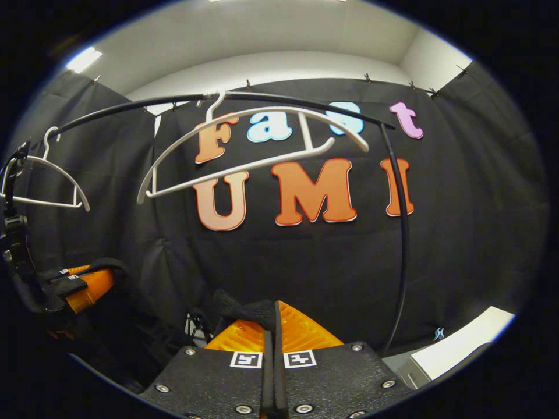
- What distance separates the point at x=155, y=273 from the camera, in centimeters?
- roughly 82.7 centimeters
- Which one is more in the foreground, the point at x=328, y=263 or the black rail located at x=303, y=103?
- the black rail located at x=303, y=103
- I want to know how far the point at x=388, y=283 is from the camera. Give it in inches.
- roughly 28.3 inches
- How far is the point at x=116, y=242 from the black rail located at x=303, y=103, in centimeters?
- roughly 106.6 centimeters
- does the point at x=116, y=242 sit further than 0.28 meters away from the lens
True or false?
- true
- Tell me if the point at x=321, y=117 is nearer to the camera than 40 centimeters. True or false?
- true
